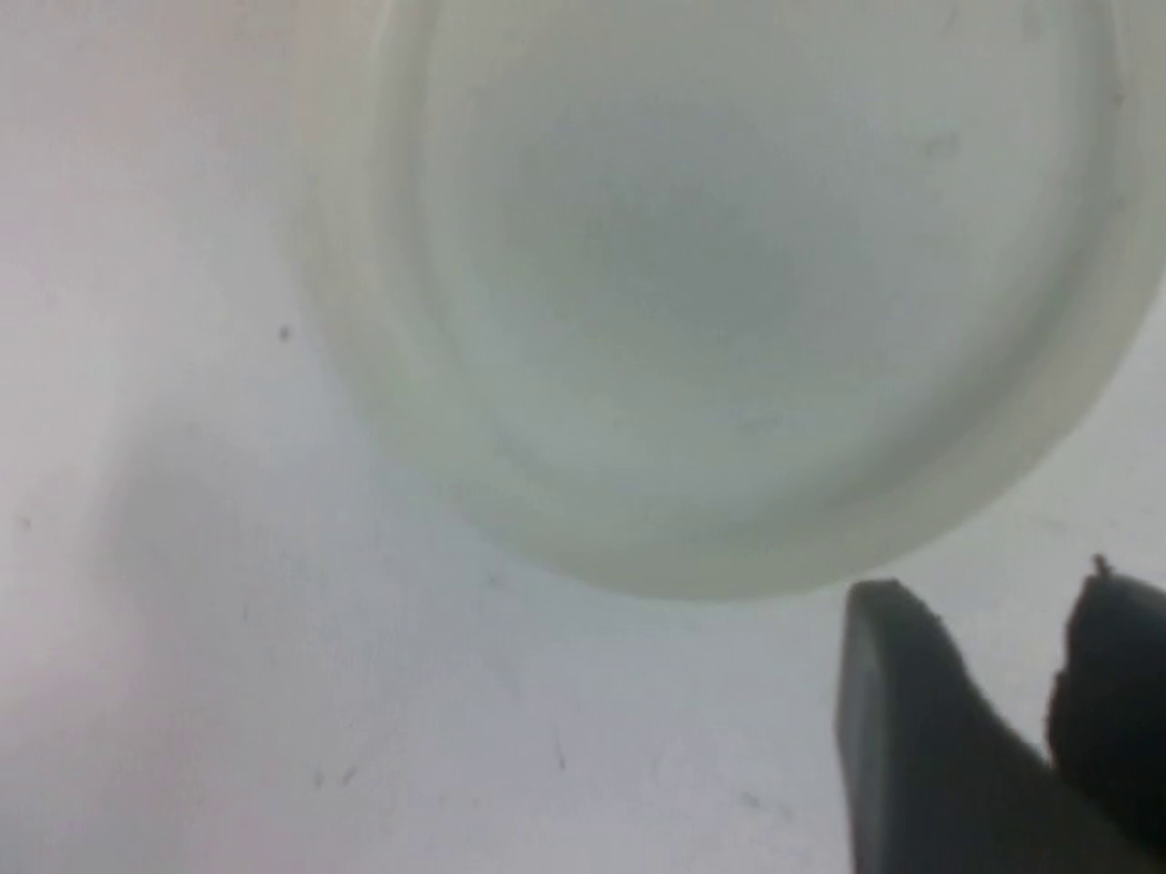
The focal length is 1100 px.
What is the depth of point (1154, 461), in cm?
19.7
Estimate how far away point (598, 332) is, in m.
0.25
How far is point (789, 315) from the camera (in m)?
0.23
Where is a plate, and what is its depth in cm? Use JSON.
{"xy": [729, 275], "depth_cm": 23.3}
